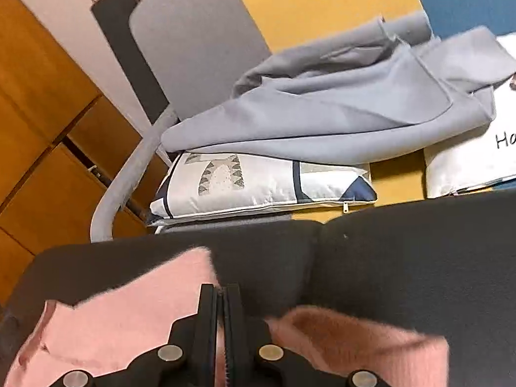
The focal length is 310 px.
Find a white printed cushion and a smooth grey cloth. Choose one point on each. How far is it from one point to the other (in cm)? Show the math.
White printed cushion: at (223, 184), depth ≈ 59.6 cm
Smooth grey cloth: at (377, 91), depth ≈ 44.1 cm
Difference in the image plane ≈ 30.1 cm
Depth difference = 59.6 - 44.1 = 15.5 cm
Straight-line distance = √(difference in the image plane² + depth difference²) = √(30.1² + 15.5²) = 33.9 cm
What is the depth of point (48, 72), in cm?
110.3
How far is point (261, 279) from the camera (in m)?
0.28
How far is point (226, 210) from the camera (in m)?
0.60
